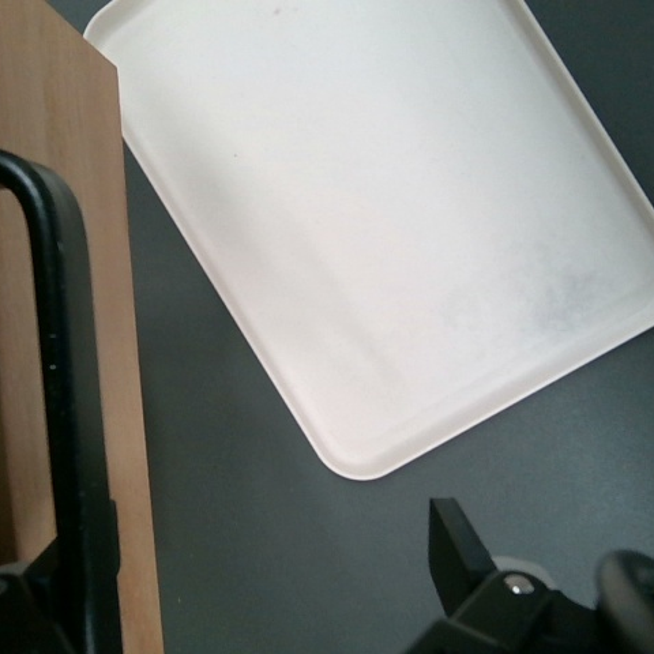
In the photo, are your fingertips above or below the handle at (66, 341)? below
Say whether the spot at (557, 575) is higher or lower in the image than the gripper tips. lower
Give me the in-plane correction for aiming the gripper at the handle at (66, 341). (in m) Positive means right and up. (-0.040, 0.056)
